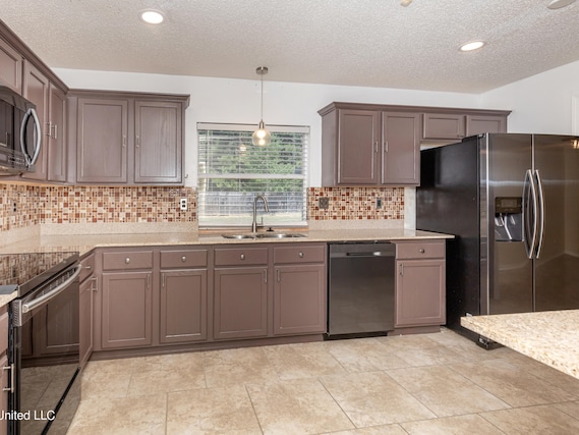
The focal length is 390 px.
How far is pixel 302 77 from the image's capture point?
3855mm

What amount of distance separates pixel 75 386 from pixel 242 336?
1276 mm

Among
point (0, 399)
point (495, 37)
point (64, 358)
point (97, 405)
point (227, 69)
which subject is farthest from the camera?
point (227, 69)

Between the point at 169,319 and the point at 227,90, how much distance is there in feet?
7.24

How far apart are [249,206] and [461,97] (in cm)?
268

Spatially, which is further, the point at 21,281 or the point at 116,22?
the point at 116,22

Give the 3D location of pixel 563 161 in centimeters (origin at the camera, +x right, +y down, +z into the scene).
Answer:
(232, -47, 333)

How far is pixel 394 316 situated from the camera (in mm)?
3519

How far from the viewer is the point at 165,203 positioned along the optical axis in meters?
3.72

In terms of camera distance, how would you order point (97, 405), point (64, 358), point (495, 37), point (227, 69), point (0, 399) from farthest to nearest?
1. point (227, 69)
2. point (495, 37)
3. point (97, 405)
4. point (64, 358)
5. point (0, 399)

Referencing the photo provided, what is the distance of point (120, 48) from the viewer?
3.11 m

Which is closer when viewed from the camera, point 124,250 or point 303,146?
point 124,250

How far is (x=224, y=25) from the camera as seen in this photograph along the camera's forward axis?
8.95 feet

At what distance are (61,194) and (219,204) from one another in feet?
4.58

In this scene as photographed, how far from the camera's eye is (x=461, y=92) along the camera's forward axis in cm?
437

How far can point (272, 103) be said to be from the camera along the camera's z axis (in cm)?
396

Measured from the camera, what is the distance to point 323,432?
209 centimetres

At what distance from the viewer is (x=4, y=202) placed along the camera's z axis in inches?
113

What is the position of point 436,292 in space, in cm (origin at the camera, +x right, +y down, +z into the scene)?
(135, 69, 362)

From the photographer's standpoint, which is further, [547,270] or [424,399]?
[547,270]

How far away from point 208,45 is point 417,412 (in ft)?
9.59

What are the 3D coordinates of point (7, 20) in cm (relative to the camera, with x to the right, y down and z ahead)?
(-188, -131, 265)

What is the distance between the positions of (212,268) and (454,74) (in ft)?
9.47
